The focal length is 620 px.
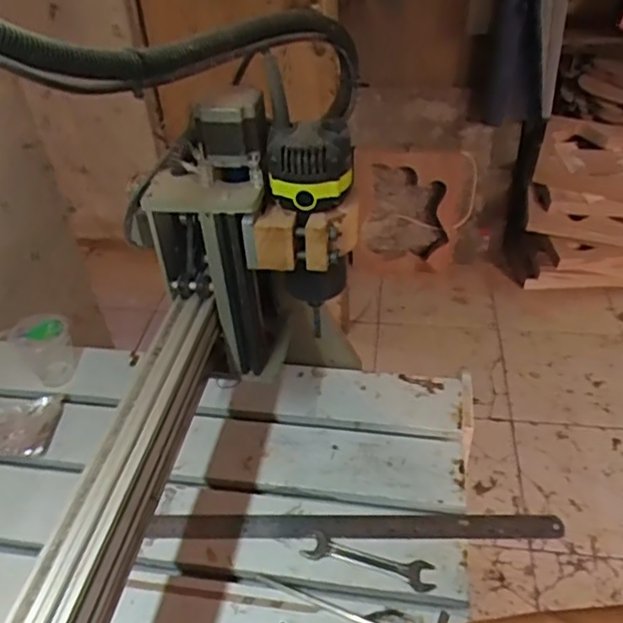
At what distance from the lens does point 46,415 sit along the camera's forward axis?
2.557 feet

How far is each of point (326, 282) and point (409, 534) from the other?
27.6cm

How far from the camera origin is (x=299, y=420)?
0.77 metres

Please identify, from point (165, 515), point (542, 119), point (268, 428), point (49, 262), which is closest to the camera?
point (165, 515)

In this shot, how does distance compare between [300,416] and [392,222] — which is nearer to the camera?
[300,416]

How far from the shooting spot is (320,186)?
1.771ft

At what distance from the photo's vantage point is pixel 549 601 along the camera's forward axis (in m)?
1.37

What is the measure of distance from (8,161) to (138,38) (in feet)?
3.04

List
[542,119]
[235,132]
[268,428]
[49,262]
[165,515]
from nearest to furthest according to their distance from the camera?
[235,132] < [165,515] < [268,428] < [49,262] < [542,119]

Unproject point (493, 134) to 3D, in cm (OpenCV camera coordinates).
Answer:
(55.1, -53.5, 188.0)

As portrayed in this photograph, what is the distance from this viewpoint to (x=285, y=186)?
0.55 m

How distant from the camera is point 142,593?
0.61 meters

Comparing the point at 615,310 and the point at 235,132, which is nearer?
the point at 235,132

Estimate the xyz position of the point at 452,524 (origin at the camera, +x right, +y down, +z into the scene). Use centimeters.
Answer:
(14.7, 22.3, 65.1)

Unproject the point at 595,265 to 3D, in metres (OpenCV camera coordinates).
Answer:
(0.897, -0.145, 1.962)

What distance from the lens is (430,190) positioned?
6.825ft

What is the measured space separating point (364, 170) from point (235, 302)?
1.56 m

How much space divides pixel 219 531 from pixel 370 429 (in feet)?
0.71

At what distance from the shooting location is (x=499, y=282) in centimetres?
218.5

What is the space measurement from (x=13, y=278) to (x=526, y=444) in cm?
134.5

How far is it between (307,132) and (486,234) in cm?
167.9

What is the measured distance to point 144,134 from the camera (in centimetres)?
217.4

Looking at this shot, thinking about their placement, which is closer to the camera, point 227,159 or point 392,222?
point 227,159
